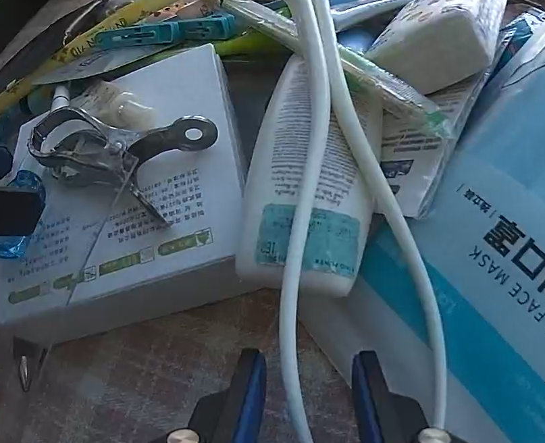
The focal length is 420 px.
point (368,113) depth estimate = 151 mm
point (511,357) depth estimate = 102 mm
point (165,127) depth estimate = 154 mm
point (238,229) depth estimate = 143 mm
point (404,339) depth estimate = 126 mm
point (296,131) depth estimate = 144 mm
